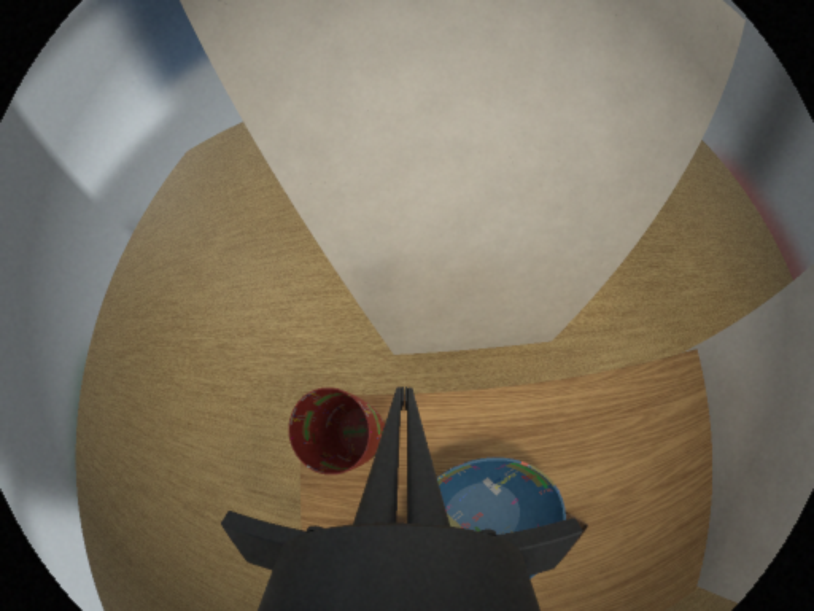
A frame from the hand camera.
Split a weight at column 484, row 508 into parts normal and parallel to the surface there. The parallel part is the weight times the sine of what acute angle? 0°.
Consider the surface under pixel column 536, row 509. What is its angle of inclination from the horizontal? 46°.
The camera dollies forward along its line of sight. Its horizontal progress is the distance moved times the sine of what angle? 27°.
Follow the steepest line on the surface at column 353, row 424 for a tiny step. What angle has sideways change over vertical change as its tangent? 90°.
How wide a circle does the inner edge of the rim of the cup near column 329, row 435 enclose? 9.6 cm.
